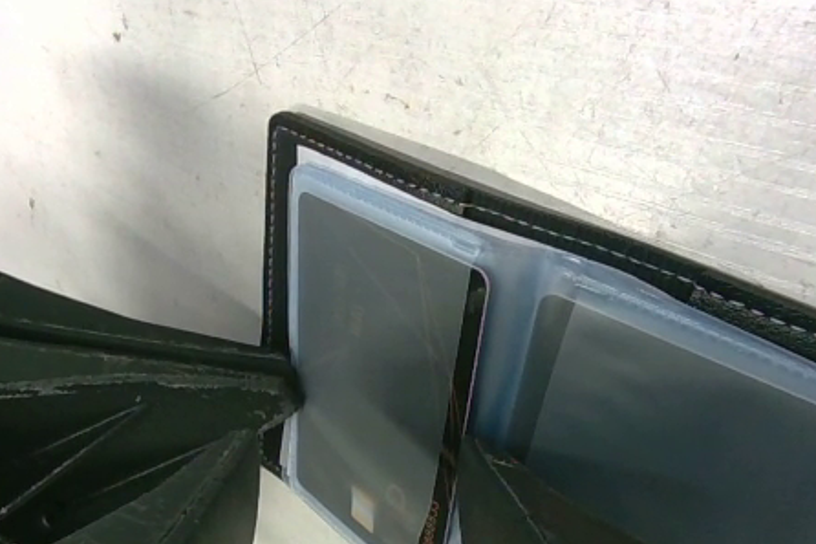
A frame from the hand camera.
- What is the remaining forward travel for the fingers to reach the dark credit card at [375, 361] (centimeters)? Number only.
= 2
